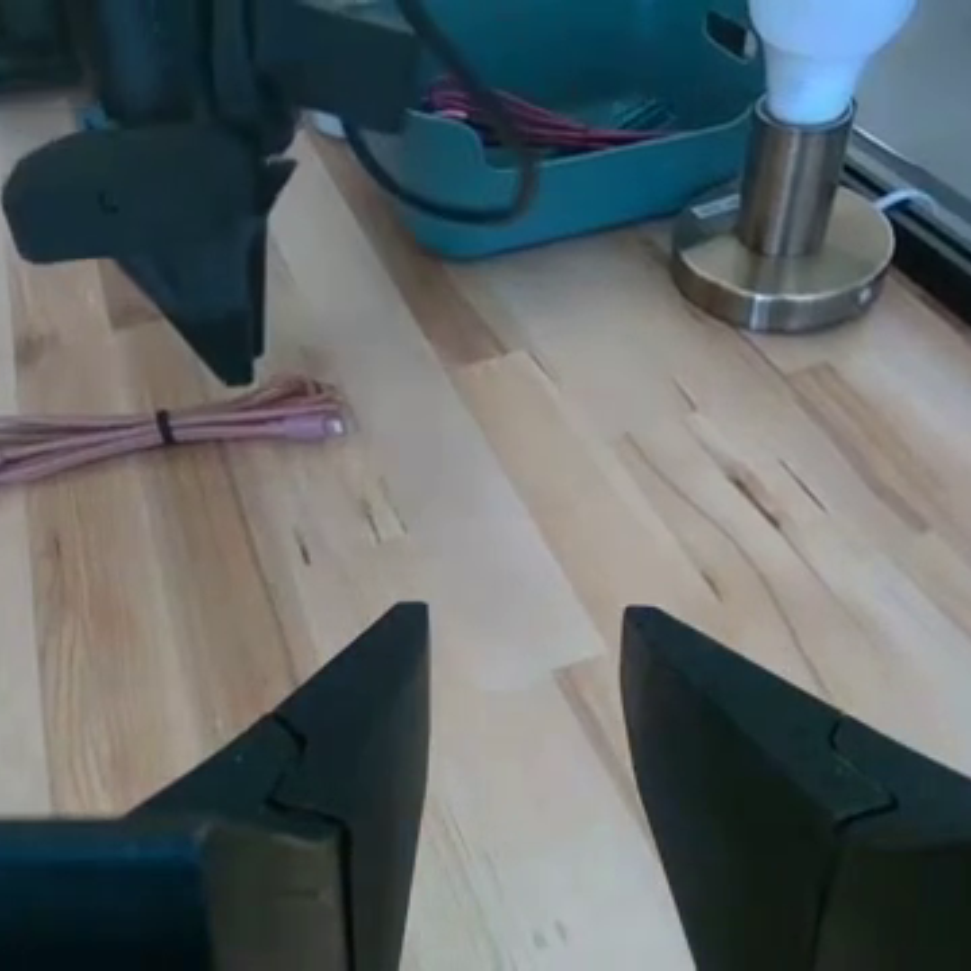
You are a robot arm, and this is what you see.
To center the white bulb on the tool axis, the gripper moves 11.9 centimeters right and 9.6 centimeters up.
